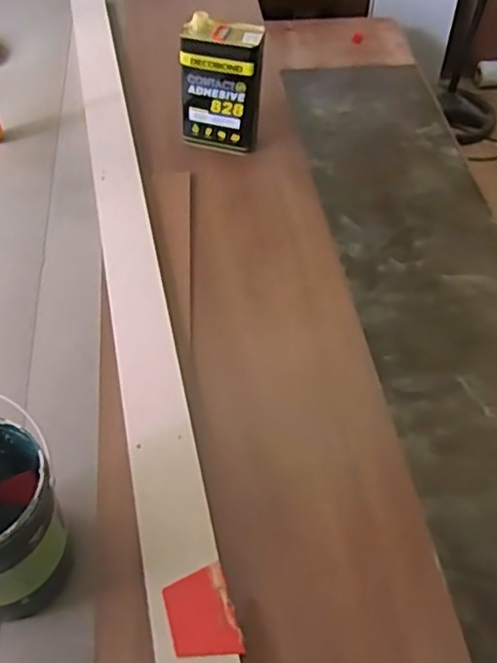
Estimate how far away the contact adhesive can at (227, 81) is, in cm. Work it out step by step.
Edges: (223, 21), (213, 148)
True span ≈ 27.5 cm
Span in pixels = √((223 - 213)² + (148 - 21)²) = 127 px
Focal length ≈ 600 px
Depth = focal length × true span / span in pixels = 600 × 27.5 / 127 = 129.9 cm
